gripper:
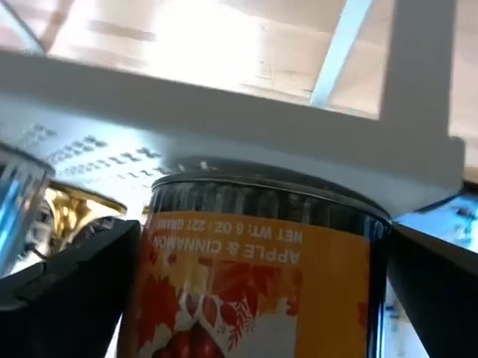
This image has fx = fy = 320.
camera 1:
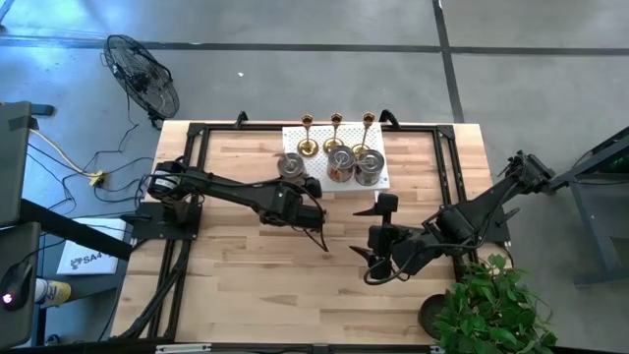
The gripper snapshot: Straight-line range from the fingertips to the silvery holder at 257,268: 4.0cm.
